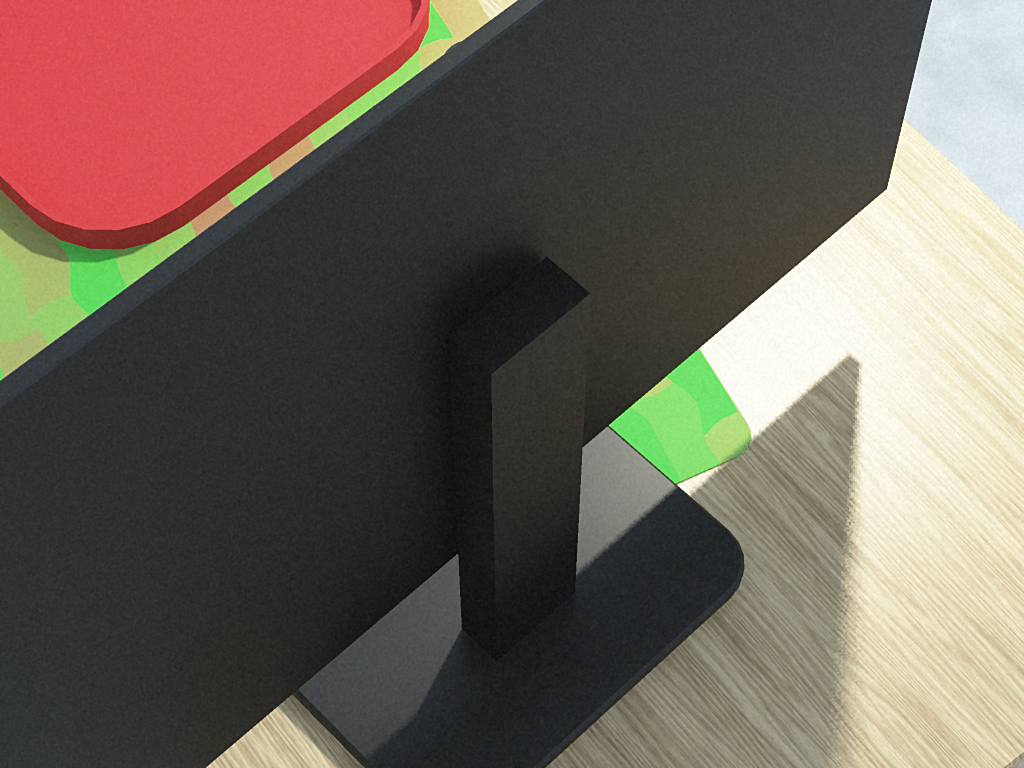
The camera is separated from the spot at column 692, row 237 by 1.003 m.
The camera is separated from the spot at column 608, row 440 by 1.166 m.
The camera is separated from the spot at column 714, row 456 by 1.172 m.
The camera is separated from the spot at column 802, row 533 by 1.150 m.
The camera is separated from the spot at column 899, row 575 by 1.137 m.
